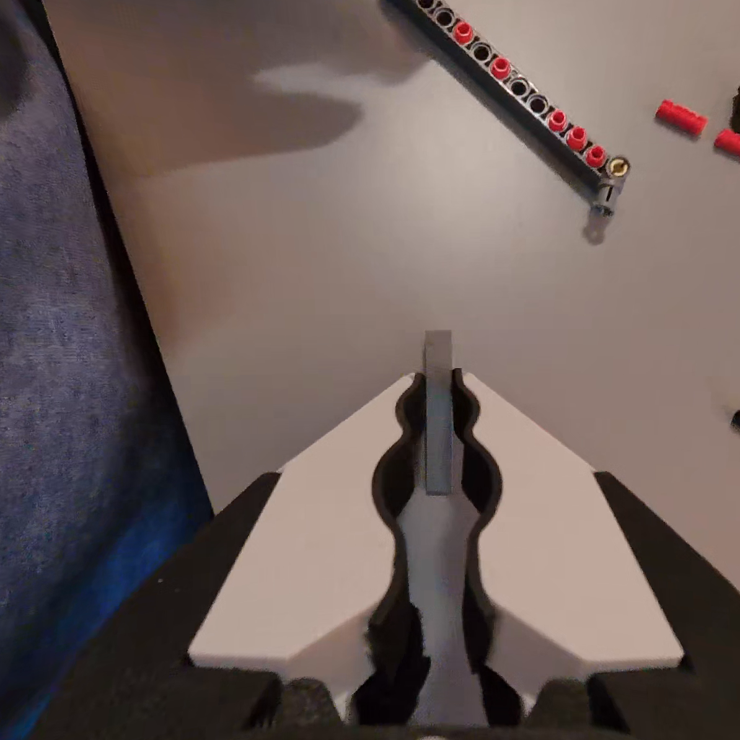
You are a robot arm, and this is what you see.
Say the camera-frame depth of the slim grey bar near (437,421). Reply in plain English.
It's about 6 inches away.
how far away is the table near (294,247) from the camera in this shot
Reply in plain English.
Maybe 7 inches.
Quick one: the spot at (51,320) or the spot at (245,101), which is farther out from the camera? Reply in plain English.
The spot at (245,101) is the farther one.
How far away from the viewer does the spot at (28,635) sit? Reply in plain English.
Maybe 5 inches.
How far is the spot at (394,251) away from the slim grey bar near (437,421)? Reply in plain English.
Estimated: 2 inches.
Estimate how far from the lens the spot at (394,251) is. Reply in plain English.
Looks like 6 inches.
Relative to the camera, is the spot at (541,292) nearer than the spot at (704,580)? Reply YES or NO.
NO.
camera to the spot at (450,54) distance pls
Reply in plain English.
About 7 inches from the camera.
